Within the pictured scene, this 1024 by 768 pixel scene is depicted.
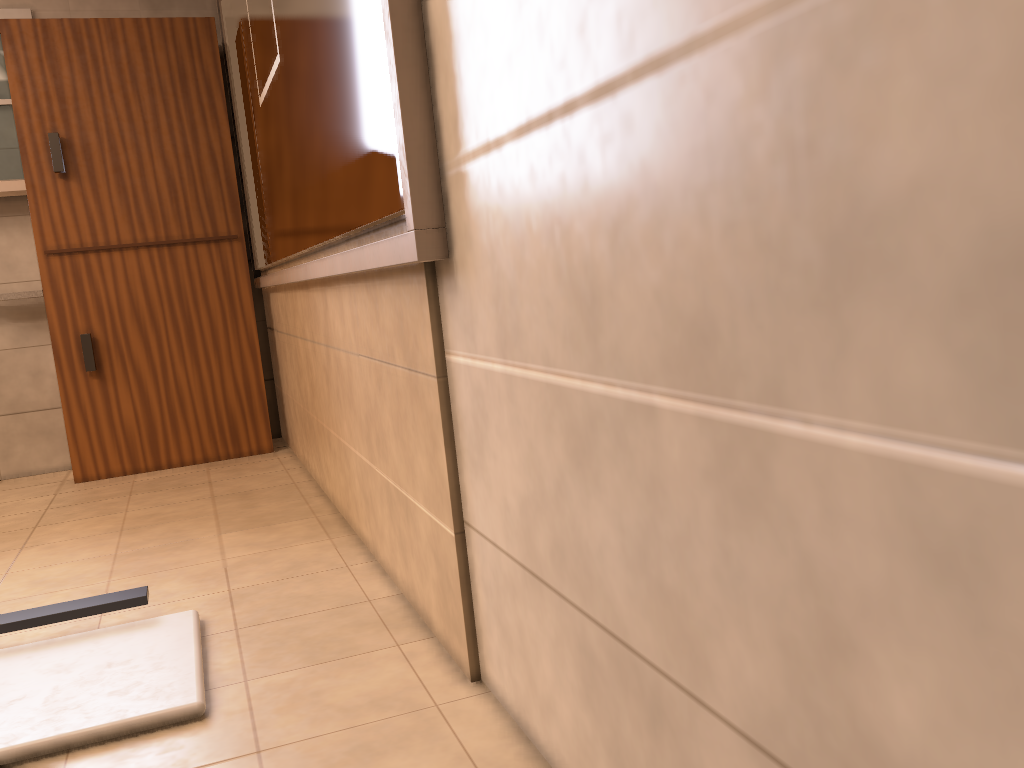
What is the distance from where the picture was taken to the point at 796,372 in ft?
2.262

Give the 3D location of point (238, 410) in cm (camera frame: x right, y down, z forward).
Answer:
(-124.8, 12.1, 424.0)

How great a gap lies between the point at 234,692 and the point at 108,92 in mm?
3098

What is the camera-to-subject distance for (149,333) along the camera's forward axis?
4085mm

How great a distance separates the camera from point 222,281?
4.170 m

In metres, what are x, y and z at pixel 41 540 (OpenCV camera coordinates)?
(-1.560, 0.519, 3.081)

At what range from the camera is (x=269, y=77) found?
9.856ft

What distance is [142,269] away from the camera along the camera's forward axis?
4.054 metres

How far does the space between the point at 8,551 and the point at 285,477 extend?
40.52 inches

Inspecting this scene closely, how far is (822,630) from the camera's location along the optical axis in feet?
2.307

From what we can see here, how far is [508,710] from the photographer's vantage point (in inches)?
60.96

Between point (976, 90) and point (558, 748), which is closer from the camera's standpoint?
point (976, 90)

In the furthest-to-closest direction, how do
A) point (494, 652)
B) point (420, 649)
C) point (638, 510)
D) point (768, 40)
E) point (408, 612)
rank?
1. point (408, 612)
2. point (420, 649)
3. point (494, 652)
4. point (638, 510)
5. point (768, 40)

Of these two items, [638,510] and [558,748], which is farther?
[558,748]

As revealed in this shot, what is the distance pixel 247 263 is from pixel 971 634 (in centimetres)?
398.6

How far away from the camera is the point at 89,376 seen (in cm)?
401.8

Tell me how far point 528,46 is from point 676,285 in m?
0.410

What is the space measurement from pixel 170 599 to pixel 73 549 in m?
0.788

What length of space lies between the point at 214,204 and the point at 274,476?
128.6 cm

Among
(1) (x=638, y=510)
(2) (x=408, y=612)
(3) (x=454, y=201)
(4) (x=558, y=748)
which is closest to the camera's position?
(1) (x=638, y=510)

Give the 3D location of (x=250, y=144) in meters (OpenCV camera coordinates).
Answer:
(-1.100, -1.007, 3.907)

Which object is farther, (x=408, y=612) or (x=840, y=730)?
(x=408, y=612)

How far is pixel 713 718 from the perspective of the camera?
2.899 ft
